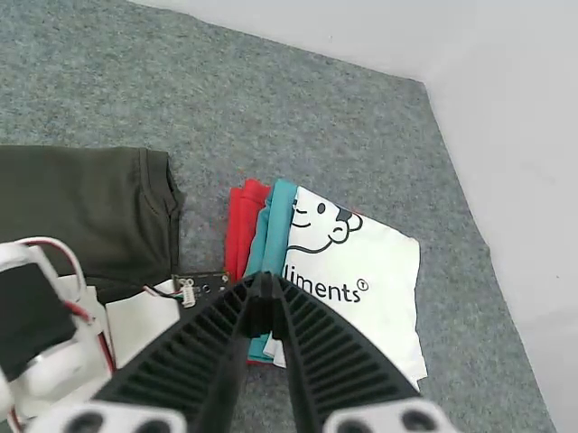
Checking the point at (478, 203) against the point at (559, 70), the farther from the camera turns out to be the point at (478, 203).
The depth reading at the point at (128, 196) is 35.6 cm.
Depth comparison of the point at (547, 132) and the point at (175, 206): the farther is the point at (547, 132).
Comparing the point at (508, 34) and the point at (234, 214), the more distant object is the point at (508, 34).
